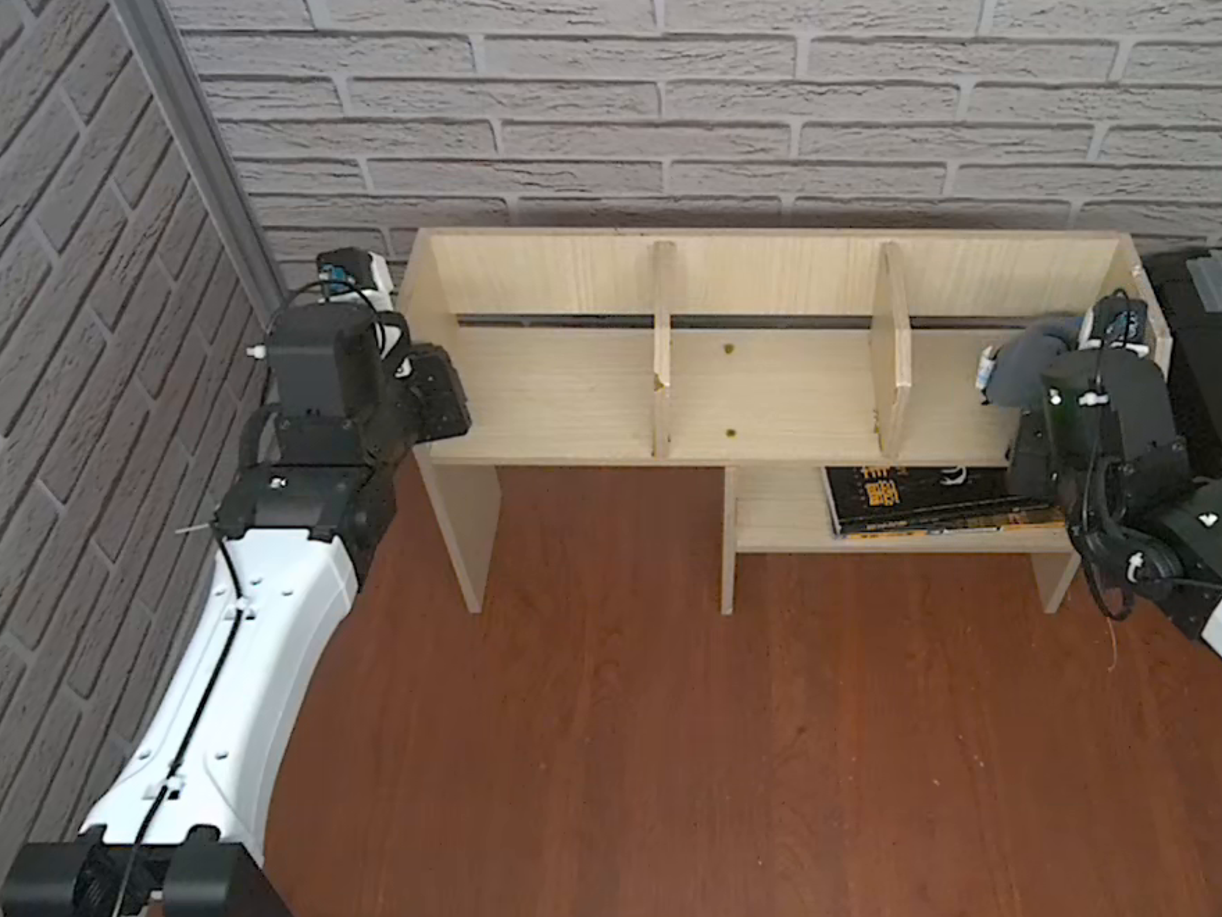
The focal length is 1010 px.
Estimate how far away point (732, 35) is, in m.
0.958
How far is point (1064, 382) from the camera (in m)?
0.577
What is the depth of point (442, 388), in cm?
72.1
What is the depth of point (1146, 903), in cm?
83.8
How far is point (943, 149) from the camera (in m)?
1.054
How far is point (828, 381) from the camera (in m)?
0.864
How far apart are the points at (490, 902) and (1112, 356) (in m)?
0.651
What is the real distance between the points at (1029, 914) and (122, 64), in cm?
109.2
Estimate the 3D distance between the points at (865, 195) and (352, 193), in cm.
56.4
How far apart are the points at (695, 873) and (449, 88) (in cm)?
77.6
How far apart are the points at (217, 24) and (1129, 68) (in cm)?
87.9
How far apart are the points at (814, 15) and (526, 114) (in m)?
0.304
